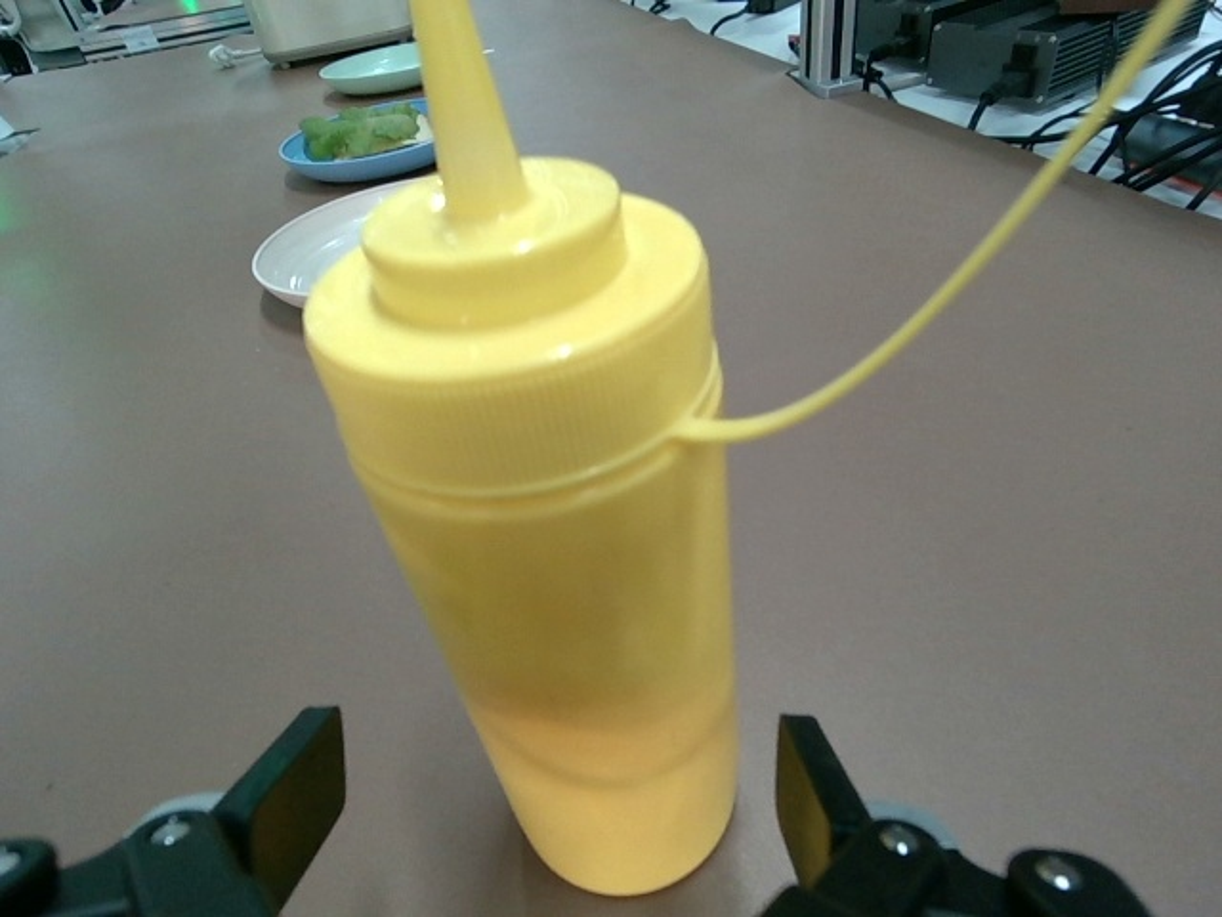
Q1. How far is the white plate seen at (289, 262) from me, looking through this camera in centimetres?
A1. 52.2 cm

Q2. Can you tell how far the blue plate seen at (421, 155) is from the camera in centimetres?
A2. 66.4 cm

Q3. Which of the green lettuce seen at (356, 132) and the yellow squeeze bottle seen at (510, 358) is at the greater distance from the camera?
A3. The green lettuce

